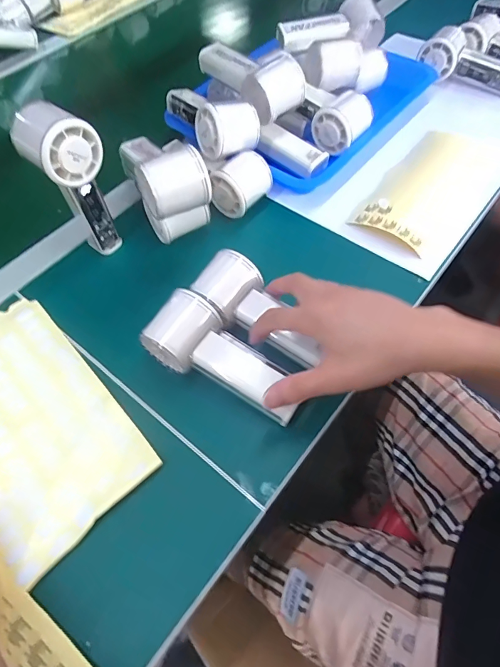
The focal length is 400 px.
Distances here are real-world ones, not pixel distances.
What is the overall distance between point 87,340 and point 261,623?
45.8 cm

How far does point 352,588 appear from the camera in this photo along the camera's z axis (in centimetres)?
44.5

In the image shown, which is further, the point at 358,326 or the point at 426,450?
the point at 426,450

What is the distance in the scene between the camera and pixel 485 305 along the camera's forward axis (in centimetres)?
127.9

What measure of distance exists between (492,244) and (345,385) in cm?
114.4

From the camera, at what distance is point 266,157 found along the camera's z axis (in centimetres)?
51.6

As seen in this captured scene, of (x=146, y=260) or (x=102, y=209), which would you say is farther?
(x=146, y=260)

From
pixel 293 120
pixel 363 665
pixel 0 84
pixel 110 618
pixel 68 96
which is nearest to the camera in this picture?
pixel 110 618

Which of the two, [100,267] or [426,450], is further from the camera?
[426,450]

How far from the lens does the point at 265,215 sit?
0.488 meters

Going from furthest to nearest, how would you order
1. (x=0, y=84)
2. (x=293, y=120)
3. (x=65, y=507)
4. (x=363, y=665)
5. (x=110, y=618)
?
(x=0, y=84) → (x=293, y=120) → (x=363, y=665) → (x=65, y=507) → (x=110, y=618)

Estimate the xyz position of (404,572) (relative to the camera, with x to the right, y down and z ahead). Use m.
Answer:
(0.176, 0.272, 0.454)

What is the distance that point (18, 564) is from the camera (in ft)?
0.967

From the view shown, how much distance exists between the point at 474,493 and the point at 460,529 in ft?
0.173

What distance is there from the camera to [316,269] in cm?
49.2

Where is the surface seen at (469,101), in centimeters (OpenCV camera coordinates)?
(32.9, -34.8, 59.8)

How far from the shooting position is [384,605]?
1.403ft

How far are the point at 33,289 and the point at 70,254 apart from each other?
0.185 feet

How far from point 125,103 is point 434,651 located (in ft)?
5.300

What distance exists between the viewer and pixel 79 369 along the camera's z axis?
1.248 feet

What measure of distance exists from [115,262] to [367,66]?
1.402 ft

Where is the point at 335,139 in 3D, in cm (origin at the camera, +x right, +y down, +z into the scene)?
(10.5, -23.8, 48.9)

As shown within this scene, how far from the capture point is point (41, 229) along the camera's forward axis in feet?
3.118
